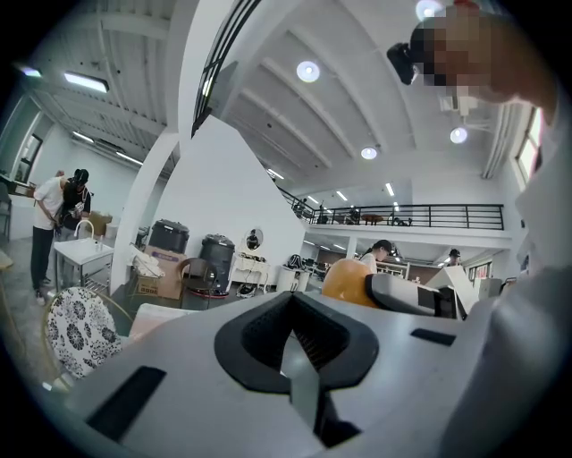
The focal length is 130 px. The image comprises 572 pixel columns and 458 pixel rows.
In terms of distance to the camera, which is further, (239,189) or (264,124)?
(264,124)

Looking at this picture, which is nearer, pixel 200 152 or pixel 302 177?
pixel 200 152

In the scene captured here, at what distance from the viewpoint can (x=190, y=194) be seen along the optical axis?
223.5cm

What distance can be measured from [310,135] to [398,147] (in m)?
3.755

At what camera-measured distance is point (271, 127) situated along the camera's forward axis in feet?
16.096

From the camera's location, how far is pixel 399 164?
446.0 cm

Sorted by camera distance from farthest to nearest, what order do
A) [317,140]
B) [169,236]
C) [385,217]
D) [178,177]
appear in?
[317,140], [385,217], [178,177], [169,236]

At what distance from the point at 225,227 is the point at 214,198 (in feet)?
2.163

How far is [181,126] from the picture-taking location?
1339mm

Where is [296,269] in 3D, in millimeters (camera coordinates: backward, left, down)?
(-3600, -228, 1157)

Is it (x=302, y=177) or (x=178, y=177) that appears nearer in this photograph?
(x=178, y=177)

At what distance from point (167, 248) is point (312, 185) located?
7.513 metres

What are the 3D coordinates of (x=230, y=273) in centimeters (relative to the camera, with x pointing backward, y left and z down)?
(-223.5, 102.9, 81.7)

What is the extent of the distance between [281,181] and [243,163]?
20.912 feet

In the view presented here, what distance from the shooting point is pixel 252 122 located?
488.5cm

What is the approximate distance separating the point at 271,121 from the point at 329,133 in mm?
2472

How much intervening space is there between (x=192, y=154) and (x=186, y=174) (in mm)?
452

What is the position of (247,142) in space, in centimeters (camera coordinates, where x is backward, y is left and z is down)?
(-616.7, 210.8, -438.8)

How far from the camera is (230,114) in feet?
14.792

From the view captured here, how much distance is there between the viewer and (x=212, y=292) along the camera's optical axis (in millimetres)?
1982

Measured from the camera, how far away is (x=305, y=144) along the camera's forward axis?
18.132 feet

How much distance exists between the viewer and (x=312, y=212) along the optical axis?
23.355ft

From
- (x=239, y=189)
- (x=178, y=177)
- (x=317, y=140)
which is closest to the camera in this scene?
(x=178, y=177)
